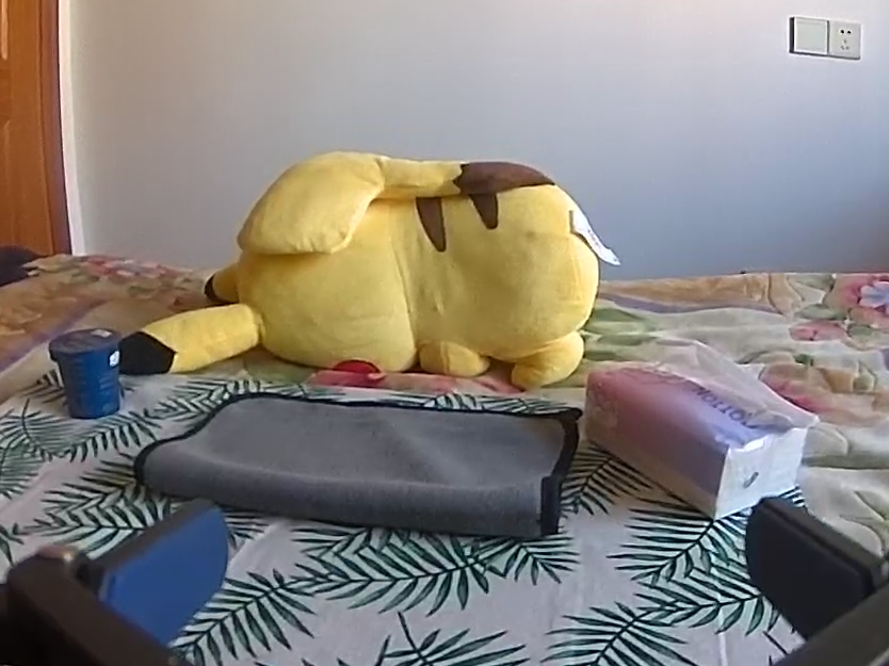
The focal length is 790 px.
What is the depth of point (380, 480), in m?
0.477
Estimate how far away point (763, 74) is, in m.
1.544
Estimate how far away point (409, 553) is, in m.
0.436
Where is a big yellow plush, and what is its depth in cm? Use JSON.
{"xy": [447, 267], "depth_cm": 74.7}
